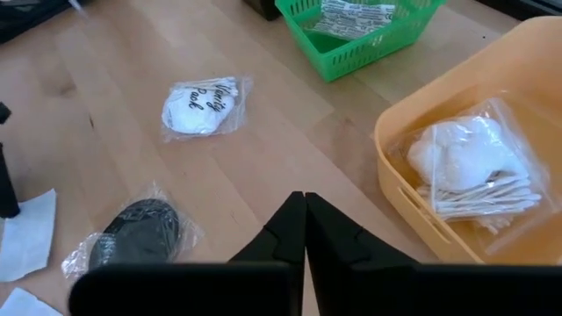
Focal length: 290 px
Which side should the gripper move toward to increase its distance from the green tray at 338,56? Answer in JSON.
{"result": "left"}
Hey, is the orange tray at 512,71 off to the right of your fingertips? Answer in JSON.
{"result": true}
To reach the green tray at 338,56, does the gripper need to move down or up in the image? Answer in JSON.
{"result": "up"}
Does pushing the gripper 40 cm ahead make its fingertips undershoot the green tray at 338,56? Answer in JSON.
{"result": false}
